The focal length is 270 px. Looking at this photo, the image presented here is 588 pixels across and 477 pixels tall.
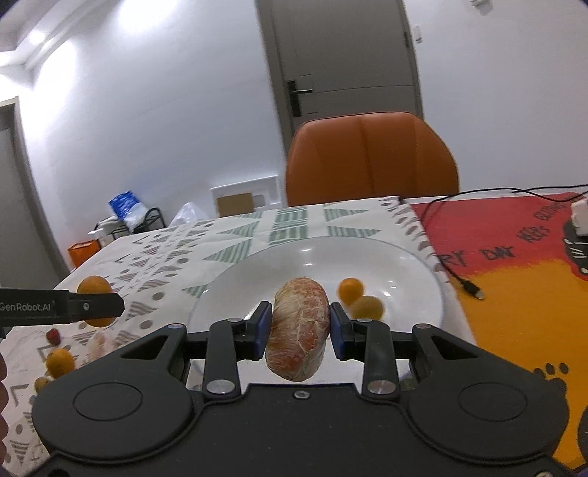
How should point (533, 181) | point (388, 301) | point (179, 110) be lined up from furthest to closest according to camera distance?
point (179, 110)
point (533, 181)
point (388, 301)

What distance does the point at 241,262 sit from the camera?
287mm

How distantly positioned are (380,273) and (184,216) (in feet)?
5.342

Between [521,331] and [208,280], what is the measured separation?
349 mm

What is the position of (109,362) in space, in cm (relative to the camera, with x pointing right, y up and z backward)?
(-5.2, -3.3, -5.6)

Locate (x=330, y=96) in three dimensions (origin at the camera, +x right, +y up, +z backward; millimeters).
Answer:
(173, 868, -1461)

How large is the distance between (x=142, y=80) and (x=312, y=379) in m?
2.077

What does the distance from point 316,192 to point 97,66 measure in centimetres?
214.5

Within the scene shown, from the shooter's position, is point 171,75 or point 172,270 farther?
point 171,75

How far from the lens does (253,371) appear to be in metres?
0.186

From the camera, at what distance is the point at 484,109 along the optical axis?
2.631 feet

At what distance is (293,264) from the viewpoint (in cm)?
29.3

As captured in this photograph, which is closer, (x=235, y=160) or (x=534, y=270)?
(x=534, y=270)

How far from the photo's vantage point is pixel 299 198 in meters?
0.677

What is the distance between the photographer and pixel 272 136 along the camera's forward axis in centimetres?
159.8

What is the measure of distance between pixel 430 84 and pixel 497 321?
1510mm

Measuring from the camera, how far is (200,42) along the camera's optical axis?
4.334ft

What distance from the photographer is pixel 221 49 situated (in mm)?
1347

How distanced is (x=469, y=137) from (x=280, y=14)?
128.8cm

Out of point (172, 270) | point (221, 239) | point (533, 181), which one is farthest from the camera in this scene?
point (533, 181)

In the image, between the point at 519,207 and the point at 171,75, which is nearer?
the point at 519,207

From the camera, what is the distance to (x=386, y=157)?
0.722 meters

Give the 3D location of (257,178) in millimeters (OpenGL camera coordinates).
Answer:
(-282, 405, -1702)
